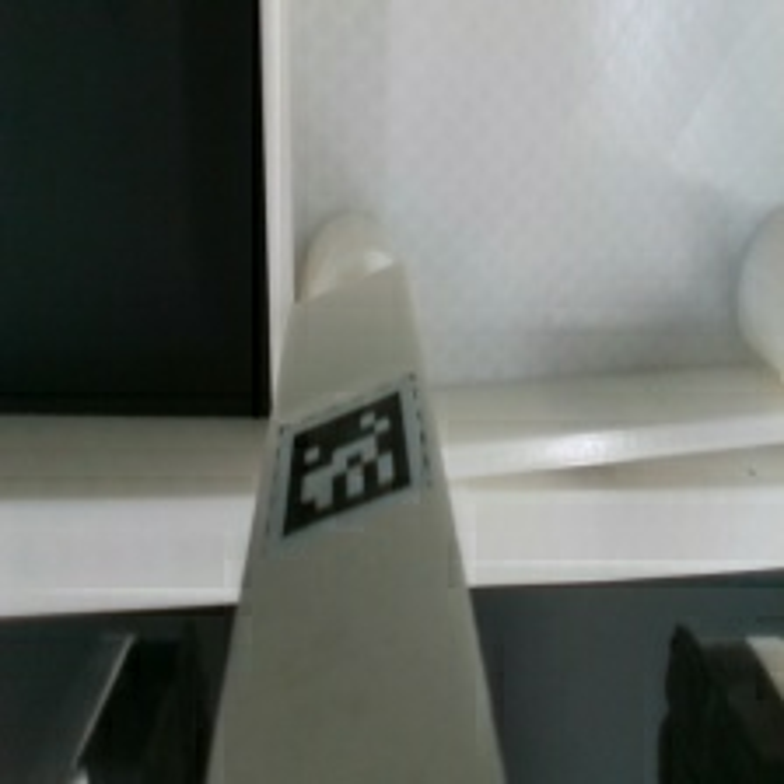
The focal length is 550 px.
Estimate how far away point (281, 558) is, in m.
0.087
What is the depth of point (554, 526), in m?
0.185
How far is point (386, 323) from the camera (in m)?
0.128
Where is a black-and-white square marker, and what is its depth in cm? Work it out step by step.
Position in the image: (337, 463)
Edges: (273, 488), (423, 429)
Size in the image = √((423 − 273)² + (488 − 429)²) = 161 px
Actual size ≈ 2.7 cm
Distance = focal length × actual size ÷ size in the image = 550 × 2.7 ÷ 161 = 9.2 cm
